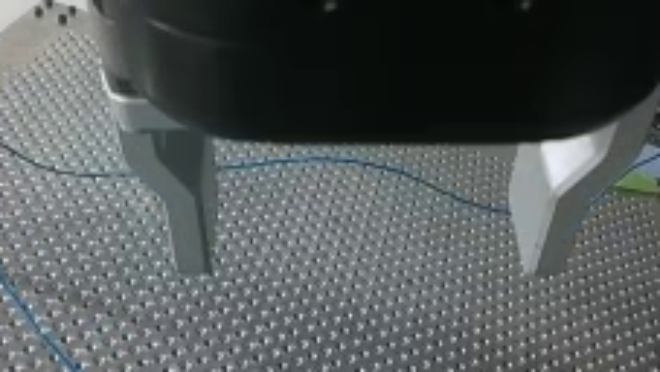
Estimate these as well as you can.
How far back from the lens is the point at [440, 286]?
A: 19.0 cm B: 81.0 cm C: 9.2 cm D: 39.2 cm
B
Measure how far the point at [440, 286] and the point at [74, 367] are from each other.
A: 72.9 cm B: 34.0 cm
B
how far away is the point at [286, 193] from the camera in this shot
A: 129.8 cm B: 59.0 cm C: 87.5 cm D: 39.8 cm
C
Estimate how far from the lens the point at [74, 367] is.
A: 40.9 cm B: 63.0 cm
B
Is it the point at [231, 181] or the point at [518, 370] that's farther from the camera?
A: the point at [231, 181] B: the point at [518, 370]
A
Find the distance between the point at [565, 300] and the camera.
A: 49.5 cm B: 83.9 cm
B
